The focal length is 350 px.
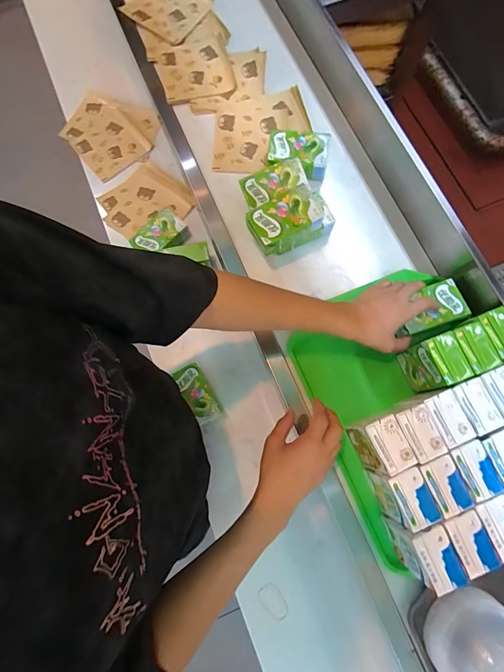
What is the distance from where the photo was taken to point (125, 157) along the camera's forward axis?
82.4cm

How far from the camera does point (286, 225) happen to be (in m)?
0.549

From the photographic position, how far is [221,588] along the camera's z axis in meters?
0.392

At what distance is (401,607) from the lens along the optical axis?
498mm

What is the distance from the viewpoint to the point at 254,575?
2.011 feet

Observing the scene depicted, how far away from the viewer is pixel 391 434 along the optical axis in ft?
1.449

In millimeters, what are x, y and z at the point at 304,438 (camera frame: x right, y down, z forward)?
(64, 125, 431)

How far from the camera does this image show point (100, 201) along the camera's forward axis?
78.7 cm

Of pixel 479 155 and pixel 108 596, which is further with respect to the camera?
pixel 479 155

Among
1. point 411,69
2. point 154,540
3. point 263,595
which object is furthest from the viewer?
point 411,69

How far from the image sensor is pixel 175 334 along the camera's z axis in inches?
15.84

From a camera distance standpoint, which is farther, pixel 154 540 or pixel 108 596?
pixel 154 540

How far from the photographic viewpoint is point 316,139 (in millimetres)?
628

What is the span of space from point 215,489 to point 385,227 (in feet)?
1.891

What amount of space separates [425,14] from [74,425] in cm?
123.8

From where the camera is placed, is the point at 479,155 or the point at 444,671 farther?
the point at 479,155

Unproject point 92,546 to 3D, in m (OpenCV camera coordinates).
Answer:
(-0.115, 0.151, 0.254)

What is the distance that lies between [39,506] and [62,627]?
0.076 metres

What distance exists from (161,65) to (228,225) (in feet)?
1.287

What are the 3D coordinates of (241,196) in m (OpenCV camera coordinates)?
(-0.019, -0.254, 0.645)

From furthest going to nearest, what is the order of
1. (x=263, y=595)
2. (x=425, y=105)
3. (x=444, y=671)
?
1. (x=425, y=105)
2. (x=263, y=595)
3. (x=444, y=671)

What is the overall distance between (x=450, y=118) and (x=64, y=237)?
5.497 feet

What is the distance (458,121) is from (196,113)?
4.181 feet
